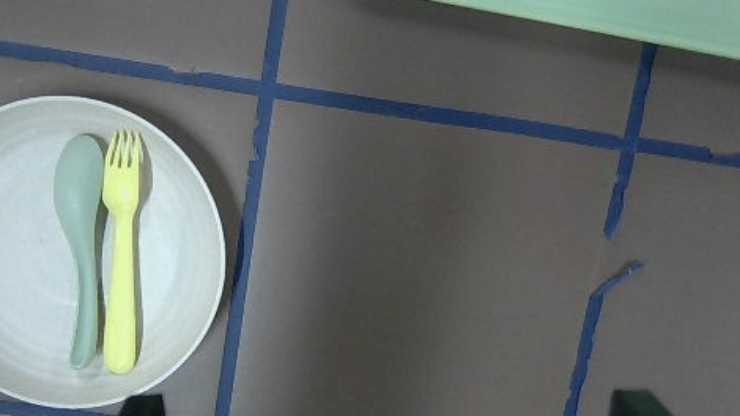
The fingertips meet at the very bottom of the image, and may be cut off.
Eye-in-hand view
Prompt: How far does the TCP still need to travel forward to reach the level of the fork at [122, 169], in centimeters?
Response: approx. 30.6 cm

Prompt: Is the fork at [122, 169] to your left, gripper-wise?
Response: yep

